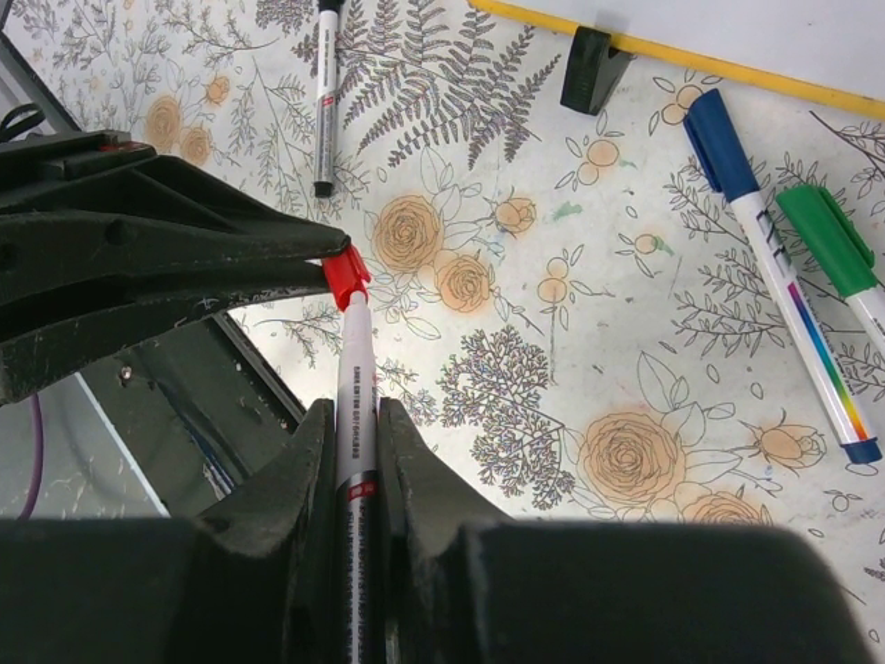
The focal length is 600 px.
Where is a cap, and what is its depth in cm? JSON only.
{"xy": [826, 228], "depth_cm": 20.2}
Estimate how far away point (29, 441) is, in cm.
51.2
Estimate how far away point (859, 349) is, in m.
0.204
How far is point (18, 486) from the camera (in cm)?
52.2
